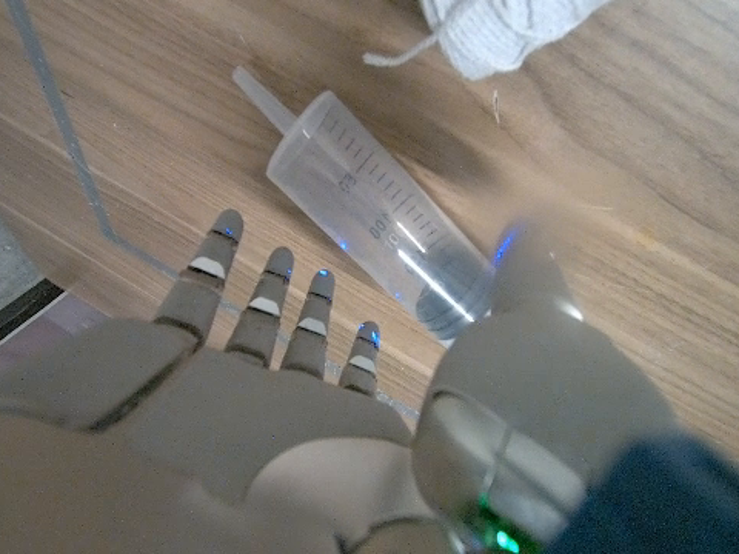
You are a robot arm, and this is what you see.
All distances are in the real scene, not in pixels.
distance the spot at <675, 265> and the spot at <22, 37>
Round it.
41 cm.
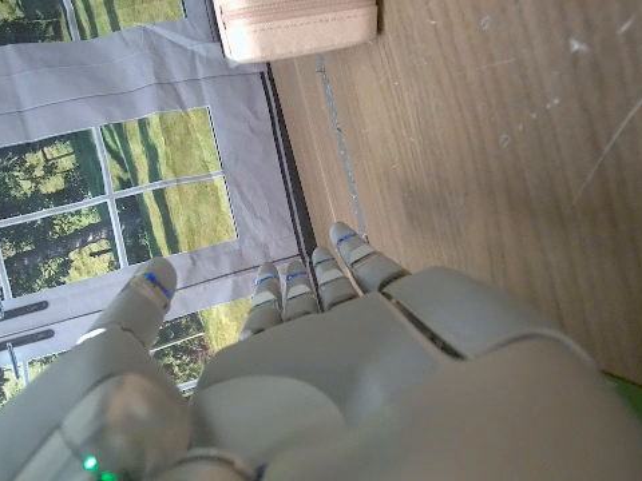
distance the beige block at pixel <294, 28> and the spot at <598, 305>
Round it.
19 cm.
